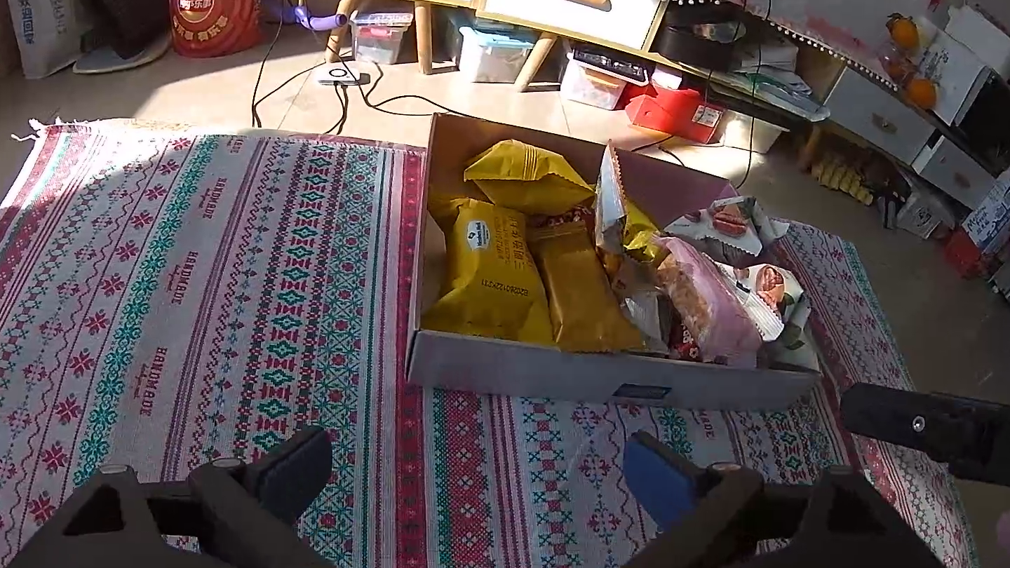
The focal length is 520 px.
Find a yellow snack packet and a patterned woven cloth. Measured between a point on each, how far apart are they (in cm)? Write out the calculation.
Yellow snack packet: at (527, 179), depth ≈ 28.5 cm
Patterned woven cloth: at (164, 299), depth ≈ 25.9 cm
Gap in the image plane ≈ 21.6 cm
Depth gap = 28.5 − 25.9 = 2.6 cm
Total distance = √(gap in the image plane² + depth gap²) = √(21.6² + 2.6²) = 21.8 cm
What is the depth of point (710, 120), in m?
1.159
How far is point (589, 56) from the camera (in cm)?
107.1
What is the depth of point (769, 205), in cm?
111.7
